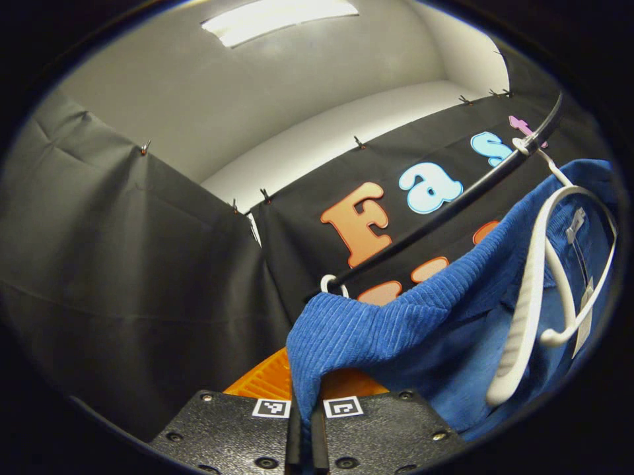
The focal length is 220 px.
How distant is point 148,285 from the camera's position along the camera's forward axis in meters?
0.336

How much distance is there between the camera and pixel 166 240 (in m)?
0.447

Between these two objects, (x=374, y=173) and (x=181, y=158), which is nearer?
(x=374, y=173)

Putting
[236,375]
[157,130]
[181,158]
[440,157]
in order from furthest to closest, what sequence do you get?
[181,158] > [157,130] > [440,157] > [236,375]

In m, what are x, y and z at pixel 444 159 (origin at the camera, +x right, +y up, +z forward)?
(0.515, 0.354, 0.680)

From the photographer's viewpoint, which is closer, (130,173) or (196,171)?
(130,173)

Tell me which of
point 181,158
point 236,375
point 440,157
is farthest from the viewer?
point 181,158

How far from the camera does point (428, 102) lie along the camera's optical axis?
39.63 inches

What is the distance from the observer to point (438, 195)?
25.81 inches

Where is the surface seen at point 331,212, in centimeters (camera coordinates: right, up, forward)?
(5.5, 10.8, 80.9)

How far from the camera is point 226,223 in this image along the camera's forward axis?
2.523ft

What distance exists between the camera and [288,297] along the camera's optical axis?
2.613ft

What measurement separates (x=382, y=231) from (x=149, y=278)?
0.706m

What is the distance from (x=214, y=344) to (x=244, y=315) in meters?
0.169

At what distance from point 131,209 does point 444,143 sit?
1.130 meters

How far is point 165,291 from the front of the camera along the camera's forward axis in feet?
1.214

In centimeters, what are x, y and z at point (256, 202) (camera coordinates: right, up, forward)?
(-29.7, 19.9, 99.9)

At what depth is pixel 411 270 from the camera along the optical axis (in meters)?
0.635

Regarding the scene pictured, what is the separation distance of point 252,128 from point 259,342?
1756 mm

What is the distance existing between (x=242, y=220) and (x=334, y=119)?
1249 mm

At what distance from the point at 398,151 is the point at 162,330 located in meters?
1.031

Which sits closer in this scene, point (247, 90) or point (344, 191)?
point (344, 191)

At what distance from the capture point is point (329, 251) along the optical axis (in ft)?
2.504
